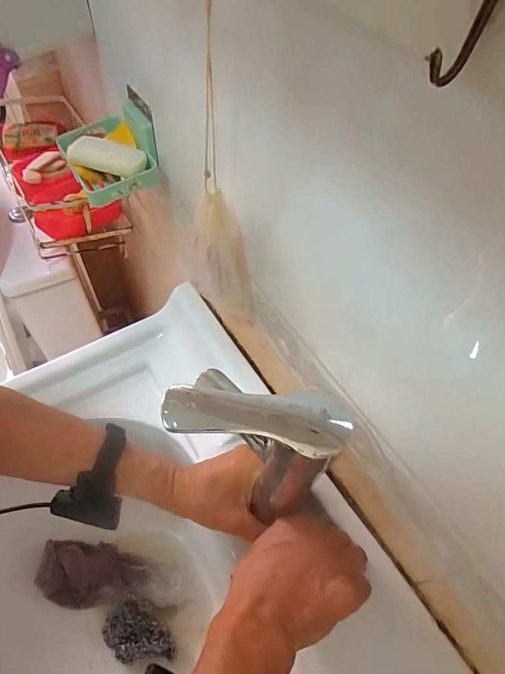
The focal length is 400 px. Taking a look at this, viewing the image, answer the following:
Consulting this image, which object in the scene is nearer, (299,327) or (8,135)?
(299,327)

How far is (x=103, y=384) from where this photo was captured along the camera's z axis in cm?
52.5

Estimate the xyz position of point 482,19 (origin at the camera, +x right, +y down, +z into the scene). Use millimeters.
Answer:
(67, -92, 153)

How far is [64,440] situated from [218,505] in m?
0.158

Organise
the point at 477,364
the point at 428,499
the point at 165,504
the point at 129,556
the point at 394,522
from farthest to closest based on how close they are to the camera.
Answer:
the point at 129,556 → the point at 165,504 → the point at 394,522 → the point at 428,499 → the point at 477,364

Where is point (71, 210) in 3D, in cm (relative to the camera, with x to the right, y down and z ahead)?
(-27.4, -18.0, 61.0)

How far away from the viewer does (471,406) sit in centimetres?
22.3

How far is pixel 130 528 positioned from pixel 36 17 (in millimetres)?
671

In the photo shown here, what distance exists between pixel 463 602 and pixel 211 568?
32.1cm

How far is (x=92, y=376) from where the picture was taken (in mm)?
524

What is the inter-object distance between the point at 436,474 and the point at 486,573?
0.067 metres

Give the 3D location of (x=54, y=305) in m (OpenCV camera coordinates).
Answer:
(-0.361, -0.050, 0.704)

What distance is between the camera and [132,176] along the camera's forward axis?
1.544 ft

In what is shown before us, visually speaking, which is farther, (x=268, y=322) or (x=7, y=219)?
(x=7, y=219)

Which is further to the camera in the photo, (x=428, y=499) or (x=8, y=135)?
(x=8, y=135)

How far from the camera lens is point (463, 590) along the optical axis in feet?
0.927

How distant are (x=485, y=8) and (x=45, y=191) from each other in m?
0.670

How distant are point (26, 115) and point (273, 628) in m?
0.935

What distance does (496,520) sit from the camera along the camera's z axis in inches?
9.29

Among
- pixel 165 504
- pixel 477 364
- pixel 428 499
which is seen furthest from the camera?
pixel 165 504

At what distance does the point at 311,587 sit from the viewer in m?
0.282

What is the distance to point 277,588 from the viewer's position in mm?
279

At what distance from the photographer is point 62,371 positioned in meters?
0.512
